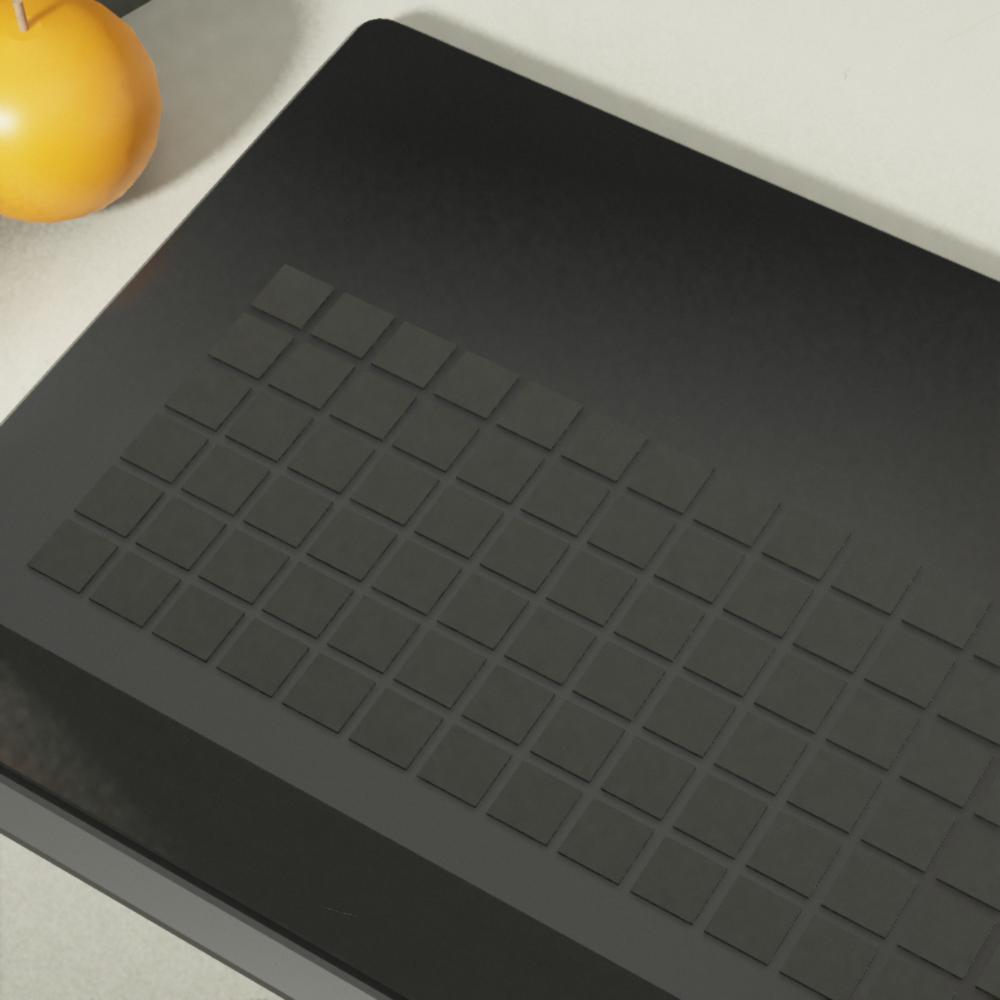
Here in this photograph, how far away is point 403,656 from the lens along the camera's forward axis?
639 mm

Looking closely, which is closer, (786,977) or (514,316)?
(786,977)

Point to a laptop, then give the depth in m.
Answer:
(517, 568), 0.651 m

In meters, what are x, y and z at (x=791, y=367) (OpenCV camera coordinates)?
(0.074, -0.034, 0.685)

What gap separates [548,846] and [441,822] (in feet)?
0.083

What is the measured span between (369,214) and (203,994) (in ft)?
0.731

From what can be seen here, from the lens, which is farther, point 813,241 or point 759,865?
point 813,241

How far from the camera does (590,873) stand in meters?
0.604

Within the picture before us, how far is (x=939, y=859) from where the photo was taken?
603 mm

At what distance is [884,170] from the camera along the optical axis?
73.8 cm

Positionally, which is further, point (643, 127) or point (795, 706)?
point (643, 127)

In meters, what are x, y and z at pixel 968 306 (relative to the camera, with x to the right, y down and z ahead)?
(0.121, -0.050, 0.694)

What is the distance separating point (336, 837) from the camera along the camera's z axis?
55.6cm

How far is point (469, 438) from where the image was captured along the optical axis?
0.674 m

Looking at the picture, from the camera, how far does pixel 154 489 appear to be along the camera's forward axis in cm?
66.8

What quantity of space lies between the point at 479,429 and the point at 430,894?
0.550ft

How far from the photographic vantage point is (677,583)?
0.647m

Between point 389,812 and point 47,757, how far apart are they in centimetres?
16.7
